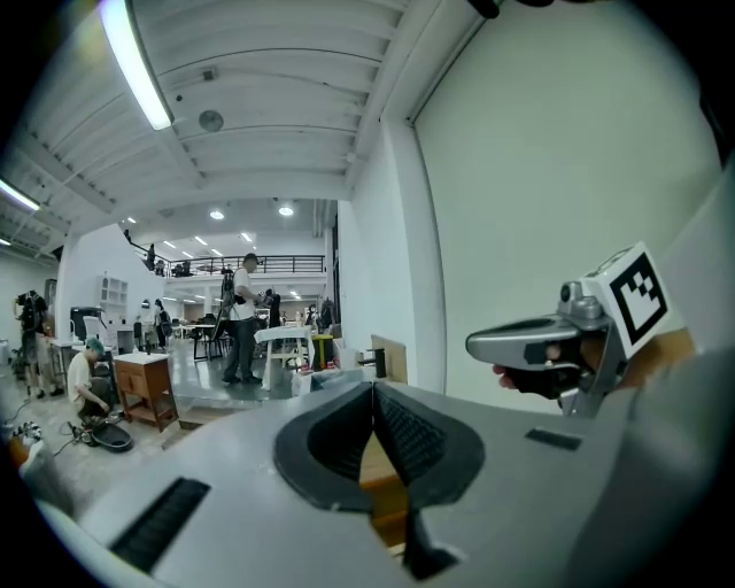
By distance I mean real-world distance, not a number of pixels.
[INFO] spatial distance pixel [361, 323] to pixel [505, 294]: 140 cm
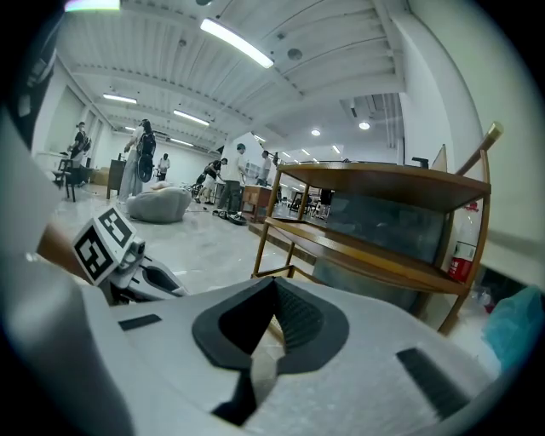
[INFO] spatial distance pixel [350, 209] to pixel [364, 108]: 626 cm
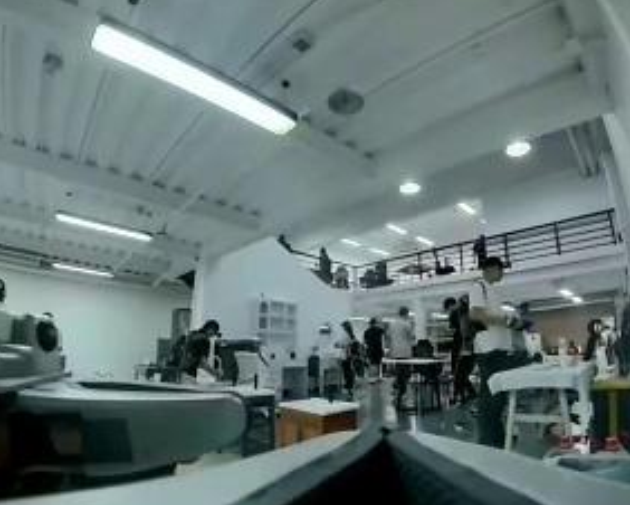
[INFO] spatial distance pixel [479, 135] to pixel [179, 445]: 258 cm
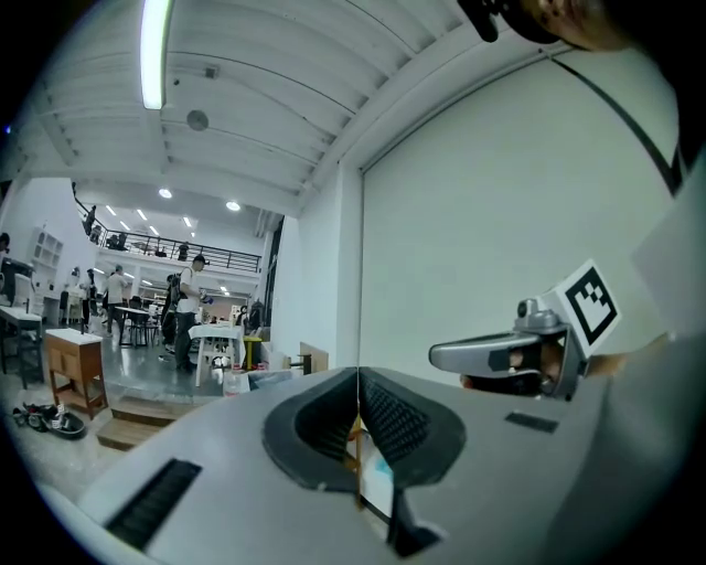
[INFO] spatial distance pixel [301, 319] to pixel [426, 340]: 121 cm
